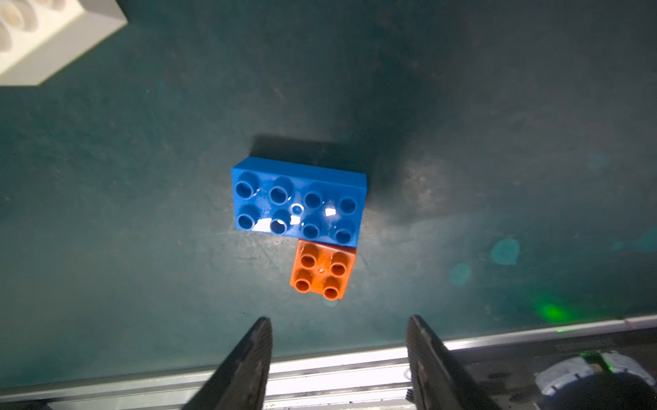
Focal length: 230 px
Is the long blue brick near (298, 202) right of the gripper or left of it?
left

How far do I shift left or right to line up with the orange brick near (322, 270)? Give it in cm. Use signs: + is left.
+0.6

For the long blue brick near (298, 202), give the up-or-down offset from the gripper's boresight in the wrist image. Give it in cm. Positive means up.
+3.8

